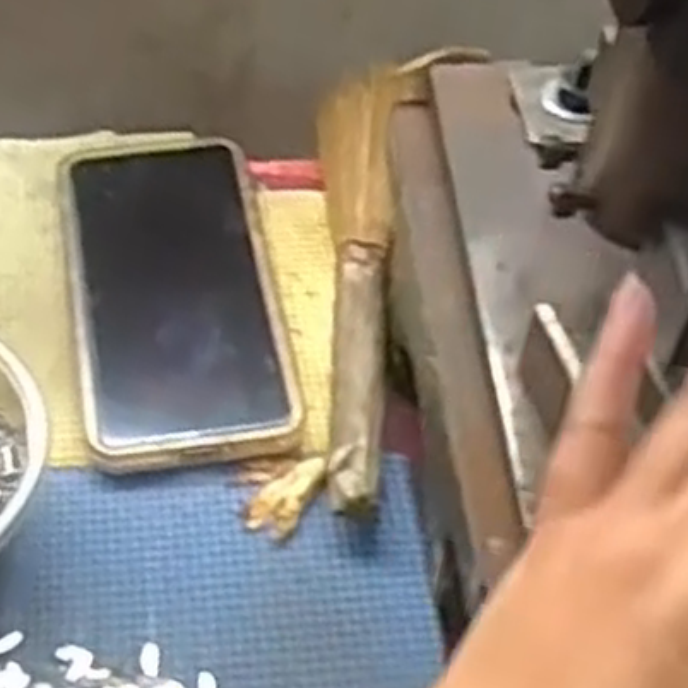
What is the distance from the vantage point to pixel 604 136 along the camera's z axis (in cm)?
35.6

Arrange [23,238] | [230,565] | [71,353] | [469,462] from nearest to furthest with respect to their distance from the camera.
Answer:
[469,462] < [230,565] < [71,353] < [23,238]

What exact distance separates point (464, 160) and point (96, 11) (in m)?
0.339

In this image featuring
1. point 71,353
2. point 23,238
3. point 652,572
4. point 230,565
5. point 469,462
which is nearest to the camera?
point 652,572

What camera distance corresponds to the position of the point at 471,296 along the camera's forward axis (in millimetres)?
404

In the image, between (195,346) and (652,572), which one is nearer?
(652,572)

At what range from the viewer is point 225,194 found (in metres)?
0.521

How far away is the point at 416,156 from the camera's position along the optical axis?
1.508 feet

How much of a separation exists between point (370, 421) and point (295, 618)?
2.82 inches

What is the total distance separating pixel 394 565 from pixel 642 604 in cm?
17.9

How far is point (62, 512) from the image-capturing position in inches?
16.81

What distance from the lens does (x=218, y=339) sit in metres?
0.472

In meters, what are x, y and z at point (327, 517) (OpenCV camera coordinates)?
(-0.006, 0.059, 0.431)

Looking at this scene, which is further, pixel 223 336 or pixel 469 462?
pixel 223 336

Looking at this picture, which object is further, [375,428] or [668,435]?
[375,428]

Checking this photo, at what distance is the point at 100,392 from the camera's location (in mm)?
449

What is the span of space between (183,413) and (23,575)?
0.081m

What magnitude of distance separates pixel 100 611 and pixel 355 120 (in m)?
0.249

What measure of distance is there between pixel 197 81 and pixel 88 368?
0.310 m

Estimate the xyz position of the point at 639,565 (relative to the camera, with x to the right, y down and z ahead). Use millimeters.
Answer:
(58, 44, 258)

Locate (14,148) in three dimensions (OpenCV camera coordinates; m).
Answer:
(-0.142, -0.085, 0.545)

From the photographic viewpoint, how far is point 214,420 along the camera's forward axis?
0.448 m

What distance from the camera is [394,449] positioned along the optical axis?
461mm
